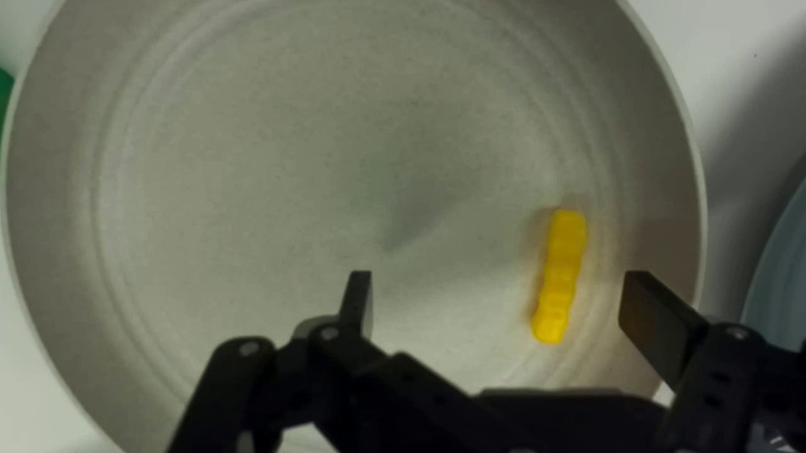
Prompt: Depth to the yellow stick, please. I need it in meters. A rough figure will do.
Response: 0.18 metres.

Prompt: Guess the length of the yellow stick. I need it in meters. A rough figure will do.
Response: 0.05 metres.

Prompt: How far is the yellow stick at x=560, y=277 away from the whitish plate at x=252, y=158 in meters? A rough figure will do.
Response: 0.13 metres.

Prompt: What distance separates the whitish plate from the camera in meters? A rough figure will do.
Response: 0.19 metres.

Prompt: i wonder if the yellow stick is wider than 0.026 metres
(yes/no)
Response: No.

